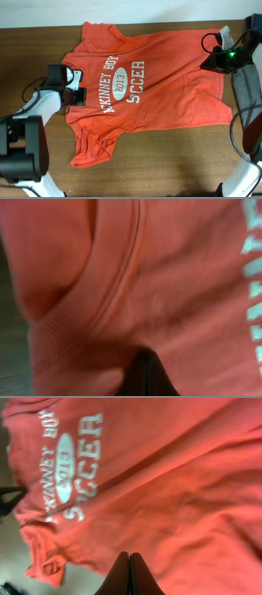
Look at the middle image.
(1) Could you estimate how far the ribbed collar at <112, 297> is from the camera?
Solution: 9.7 centimeters
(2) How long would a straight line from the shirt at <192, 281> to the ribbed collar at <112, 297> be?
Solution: 4.7 centimeters
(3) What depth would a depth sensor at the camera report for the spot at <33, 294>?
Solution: 9.6 centimeters
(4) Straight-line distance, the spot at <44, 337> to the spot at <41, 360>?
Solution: 1.2 centimeters
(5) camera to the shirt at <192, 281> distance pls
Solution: 10.1 centimeters
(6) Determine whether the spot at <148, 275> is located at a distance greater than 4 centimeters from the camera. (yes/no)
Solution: Yes
